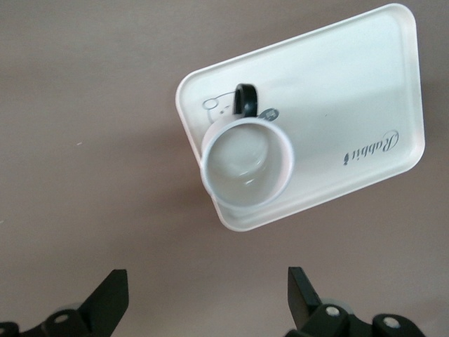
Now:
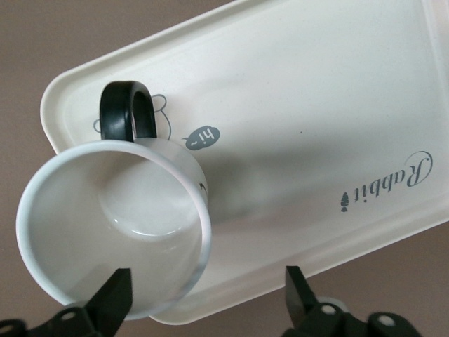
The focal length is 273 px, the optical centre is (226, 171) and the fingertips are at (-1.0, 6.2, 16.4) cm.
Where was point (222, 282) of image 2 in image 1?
[271, 205]
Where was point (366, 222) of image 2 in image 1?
[357, 171]
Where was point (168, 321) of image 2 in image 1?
[235, 228]
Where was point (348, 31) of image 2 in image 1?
[359, 56]
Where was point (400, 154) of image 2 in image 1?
[381, 131]
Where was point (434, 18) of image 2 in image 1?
[408, 51]
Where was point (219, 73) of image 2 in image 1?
[282, 76]
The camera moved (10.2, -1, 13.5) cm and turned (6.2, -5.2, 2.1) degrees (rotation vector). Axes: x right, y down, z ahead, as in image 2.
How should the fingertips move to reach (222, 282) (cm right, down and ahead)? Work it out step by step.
Match in image 1: (271, 205)
Lens distortion: small
Without the rotation = (271, 205) rotated by (-6.2, 5.2, -2.1) degrees = (300, 234)
Shift in x = 300 - 222 = 78 px
Pixels from centre = 300 - 226 = 74 px
Depth = (focal length * move right - pixels from centre * move ahead) / shift = (273 * 10.2 - 74 * 13.5) / 78 = (2784.6 - 999) / 78 = 1785.6 / 78 = 22.9 cm
Right of the camera = (x - centre x) * depth / focal length = (222 - 226) * 22.9 / 273 = -0.3 cm
Down from the camera = (y - centre y) * depth / focal length = (282 - 171) * 22.9 / 273 = 9.3 cm
Offset = (right, down, depth) - fingertips = (-0.3, 9.3, 22.9) - (-1.0, 6.2, 16.4) = (0.7, 3.1, 6.5) cm
If I closed now, would that point be between the fingertips? no
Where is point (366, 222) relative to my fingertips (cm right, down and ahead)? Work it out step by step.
Match in image 1: (357, 171)
Lens distortion: small
Without the rotation = (357, 171) rotated by (-6.2, 5.2, -2.1) degrees = (390, 196)
Shift in y = 196 - 222 = -26 px
Pixels from centre = 196 - 171 = 25 px
Depth = (focal length * move down - pixels from centre * move ahead) / shift = (273 * (-1) - 25 * 13.5) / (-26) = (-273 - 337.5) / (-26) = -610.5 / (-26) = 23.5 cm
Right of the camera = (x - centre x) * depth / focal length = (366 - 226) * 23.5 / 273 = 12.1 cm
Down from the camera = (y - centre y) * depth / focal length = (222 - 171) * 23.5 / 273 = 4.4 cm
Offset = (right, down, depth) - fingertips = (12.1, 4.4, 23.5) - (-1.0, 6.2, 16.4) = (13.1, -1.8, 7.1) cm
If I closed now, would that point be between the fingertips? no
